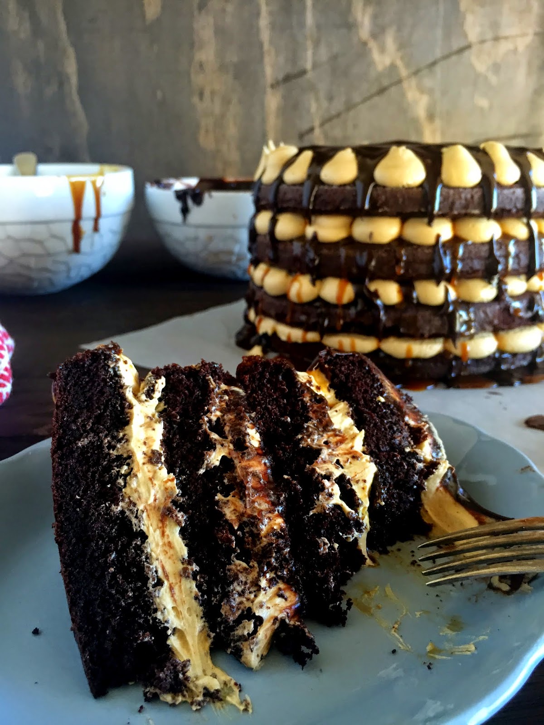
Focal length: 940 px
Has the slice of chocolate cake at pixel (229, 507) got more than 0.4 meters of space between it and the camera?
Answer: No
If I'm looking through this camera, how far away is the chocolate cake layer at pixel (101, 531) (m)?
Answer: 0.242
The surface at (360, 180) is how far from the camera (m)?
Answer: 0.334
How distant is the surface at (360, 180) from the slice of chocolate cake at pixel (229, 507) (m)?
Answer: 0.141
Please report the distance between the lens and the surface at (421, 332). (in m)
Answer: 0.342
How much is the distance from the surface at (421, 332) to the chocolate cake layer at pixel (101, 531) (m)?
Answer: 0.150
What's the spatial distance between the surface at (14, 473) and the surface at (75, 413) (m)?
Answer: 0.029
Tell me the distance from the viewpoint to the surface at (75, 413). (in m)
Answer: 0.259
